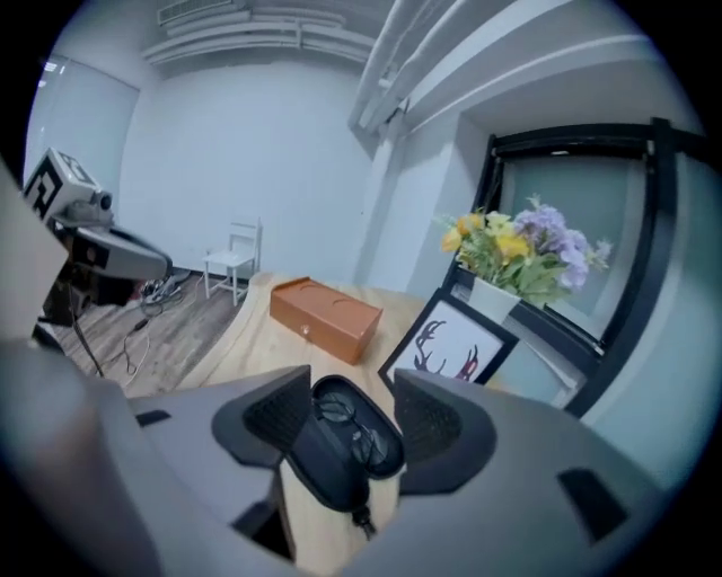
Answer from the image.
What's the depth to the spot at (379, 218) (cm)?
~148.9 centimeters
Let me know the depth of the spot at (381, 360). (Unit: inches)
~14.4 inches
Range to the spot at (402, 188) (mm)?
~1279 millimeters
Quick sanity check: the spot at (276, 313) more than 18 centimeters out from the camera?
yes
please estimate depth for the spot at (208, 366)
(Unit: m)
~0.227 meters
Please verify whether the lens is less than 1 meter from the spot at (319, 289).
yes
